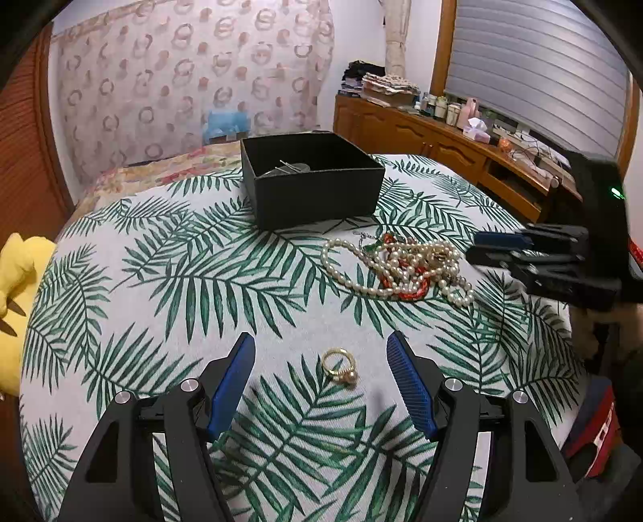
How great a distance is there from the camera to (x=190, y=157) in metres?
1.08

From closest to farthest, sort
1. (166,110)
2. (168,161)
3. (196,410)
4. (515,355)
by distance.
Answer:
(196,410) → (515,355) → (168,161) → (166,110)

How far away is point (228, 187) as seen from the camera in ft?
0.94

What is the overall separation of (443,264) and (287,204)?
151 mm

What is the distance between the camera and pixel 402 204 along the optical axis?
0.946ft

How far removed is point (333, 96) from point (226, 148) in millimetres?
1326

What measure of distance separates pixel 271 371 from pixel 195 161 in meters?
1.25

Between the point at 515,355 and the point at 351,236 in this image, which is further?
the point at 351,236

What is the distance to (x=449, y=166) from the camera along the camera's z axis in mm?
1164

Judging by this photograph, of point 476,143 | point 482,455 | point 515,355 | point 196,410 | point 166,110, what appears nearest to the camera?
point 196,410

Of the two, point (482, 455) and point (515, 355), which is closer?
point (482, 455)

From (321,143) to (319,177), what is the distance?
0.13 metres

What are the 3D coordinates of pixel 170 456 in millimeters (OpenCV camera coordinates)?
(-39, 48, 42)

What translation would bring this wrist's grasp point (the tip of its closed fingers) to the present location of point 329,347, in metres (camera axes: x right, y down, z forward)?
(0.006, 0.013, 0.025)

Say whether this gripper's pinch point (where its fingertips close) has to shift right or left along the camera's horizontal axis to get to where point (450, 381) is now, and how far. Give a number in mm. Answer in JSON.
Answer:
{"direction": "right", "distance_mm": 47}

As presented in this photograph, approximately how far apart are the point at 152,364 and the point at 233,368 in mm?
89

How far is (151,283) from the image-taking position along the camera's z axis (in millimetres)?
173

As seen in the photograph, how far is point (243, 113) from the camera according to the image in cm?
163.2

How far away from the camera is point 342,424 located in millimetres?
121

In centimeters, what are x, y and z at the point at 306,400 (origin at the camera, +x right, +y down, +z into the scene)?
(-0.8, 7.3, 13.0)

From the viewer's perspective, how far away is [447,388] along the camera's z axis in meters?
0.07

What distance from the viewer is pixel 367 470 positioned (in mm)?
102

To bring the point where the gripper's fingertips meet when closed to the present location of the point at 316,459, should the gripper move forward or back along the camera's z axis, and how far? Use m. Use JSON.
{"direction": "back", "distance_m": 0.025}

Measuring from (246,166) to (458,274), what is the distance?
23.9 centimetres

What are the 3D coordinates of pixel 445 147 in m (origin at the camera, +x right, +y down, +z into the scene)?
(0.707, -0.715, 1.139)

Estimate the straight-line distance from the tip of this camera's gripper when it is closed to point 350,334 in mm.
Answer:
39

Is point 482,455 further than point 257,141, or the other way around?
point 257,141
